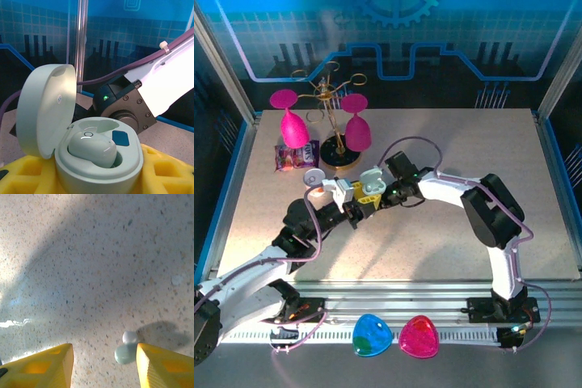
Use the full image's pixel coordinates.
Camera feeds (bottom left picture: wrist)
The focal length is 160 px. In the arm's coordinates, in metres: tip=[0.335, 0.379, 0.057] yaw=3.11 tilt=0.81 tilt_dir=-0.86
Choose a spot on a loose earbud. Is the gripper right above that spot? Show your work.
Loose earbud: pixel (126, 351)
Going straight down, the gripper lands at: (133, 340)
Gap right in the picture ≈ -0.004 m
Gap up in the picture ≈ -0.008 m
Picture right, in the arm's axes = (cos(yaw), sin(yaw)) = (cos(3.11), sin(3.11)) = (-1.000, 0.032)
Picture up, in the arm's axes = (-sin(yaw), cos(yaw)) = (-0.032, -1.000)
Move = gap right × picture right + gap up × picture up = -0.004 × (-1.000, 0.032) + (-0.008) × (-0.032, -1.000) = (0.004, 0.008) m
Goal = tip + move = (0.335, 0.379) + (0.004, 0.008) = (0.339, 0.387) m
Distance to move = √(0.004² + 0.008²) = 0.009 m
Lined up (within 0.02 m)? 0.009 < 0.02, so yes
